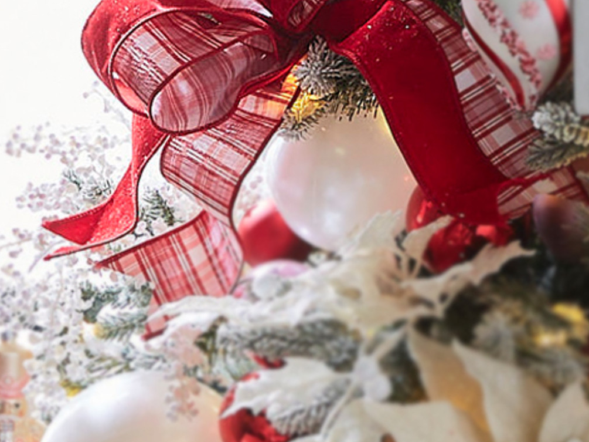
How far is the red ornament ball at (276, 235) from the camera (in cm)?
206.0
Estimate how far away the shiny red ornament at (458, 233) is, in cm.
180.6
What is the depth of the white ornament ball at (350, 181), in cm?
198.0
